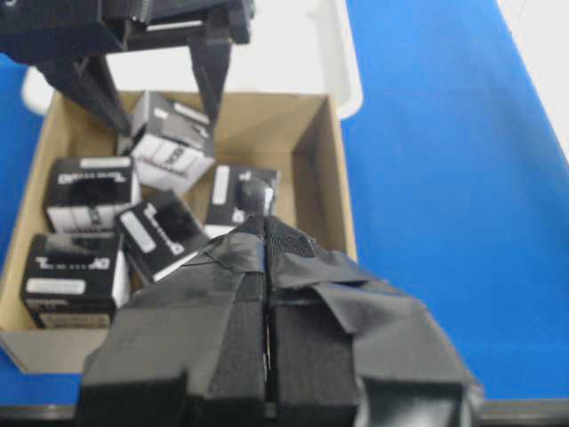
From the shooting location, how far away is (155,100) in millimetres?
405

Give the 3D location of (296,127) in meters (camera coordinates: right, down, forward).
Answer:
(0.018, -0.066, 0.454)

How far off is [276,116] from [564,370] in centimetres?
27.3

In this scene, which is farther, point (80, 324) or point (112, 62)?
point (112, 62)

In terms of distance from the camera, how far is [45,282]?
1.111 ft

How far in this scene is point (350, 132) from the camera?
0.504 m

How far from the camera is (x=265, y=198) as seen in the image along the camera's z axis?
39.1 cm

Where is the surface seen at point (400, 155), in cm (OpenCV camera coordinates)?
(10.9, -4.7, 49.0)

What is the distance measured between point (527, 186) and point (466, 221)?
0.240 ft

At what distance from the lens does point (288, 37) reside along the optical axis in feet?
1.896

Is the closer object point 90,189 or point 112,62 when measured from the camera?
point 90,189

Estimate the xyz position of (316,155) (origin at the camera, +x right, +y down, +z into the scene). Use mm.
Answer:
(35, -45, 470)

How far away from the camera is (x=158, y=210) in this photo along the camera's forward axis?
14.63 inches

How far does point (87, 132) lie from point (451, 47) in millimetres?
376

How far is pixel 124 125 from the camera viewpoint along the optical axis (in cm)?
39.7

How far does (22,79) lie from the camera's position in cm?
51.8

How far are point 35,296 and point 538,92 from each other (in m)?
0.489

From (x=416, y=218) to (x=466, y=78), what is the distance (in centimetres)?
19.3

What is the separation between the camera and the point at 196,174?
0.420 metres

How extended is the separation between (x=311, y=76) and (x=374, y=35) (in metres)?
0.104
